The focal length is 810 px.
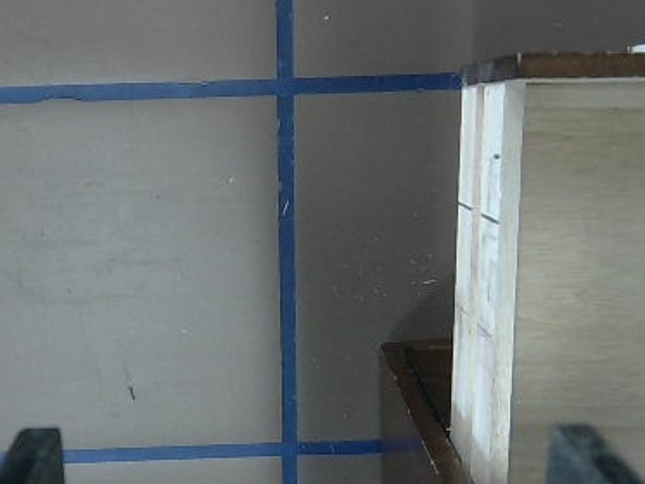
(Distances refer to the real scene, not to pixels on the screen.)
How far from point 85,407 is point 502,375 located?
0.931 feet

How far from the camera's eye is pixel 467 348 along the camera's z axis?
38.3 centimetres

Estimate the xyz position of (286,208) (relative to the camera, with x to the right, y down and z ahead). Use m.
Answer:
(-0.022, -0.020, 0.492)

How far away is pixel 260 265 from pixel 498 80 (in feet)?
0.720

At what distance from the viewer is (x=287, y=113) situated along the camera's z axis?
477 mm

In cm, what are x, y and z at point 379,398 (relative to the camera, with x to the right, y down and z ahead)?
(3.6, 10.1, 52.6)

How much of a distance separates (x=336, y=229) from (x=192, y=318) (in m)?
0.106

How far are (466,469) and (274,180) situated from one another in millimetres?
202

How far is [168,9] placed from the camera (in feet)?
1.493

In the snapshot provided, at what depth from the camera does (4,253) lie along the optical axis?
48.1 cm

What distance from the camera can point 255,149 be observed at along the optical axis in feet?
1.577

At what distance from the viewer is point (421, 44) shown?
475 mm

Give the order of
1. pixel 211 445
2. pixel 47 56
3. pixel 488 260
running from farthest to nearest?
pixel 211 445
pixel 47 56
pixel 488 260

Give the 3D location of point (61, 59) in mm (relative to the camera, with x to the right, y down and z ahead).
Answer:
(-151, -106, 456)

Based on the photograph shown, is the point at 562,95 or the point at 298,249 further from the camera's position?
the point at 298,249

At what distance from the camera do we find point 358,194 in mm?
494

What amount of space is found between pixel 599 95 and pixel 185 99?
0.741 feet

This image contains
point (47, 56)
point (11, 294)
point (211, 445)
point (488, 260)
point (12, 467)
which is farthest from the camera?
point (211, 445)

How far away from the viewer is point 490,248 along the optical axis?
1.138ft

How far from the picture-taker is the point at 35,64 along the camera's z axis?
1.492ft

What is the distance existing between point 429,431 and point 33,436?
294 millimetres

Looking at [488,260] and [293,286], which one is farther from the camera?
[293,286]

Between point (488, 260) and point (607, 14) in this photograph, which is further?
point (607, 14)
